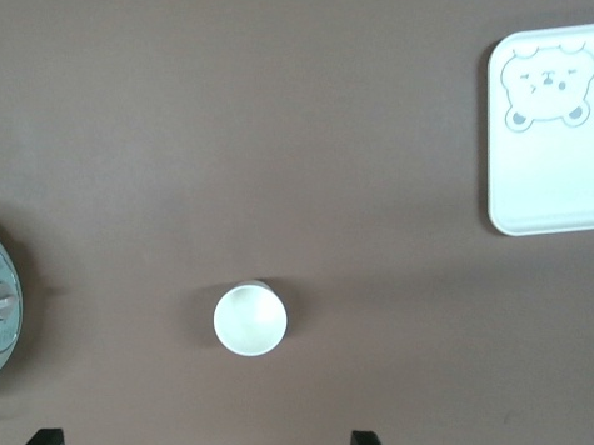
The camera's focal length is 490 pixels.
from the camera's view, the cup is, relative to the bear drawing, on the left.
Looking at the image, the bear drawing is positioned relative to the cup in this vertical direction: up.
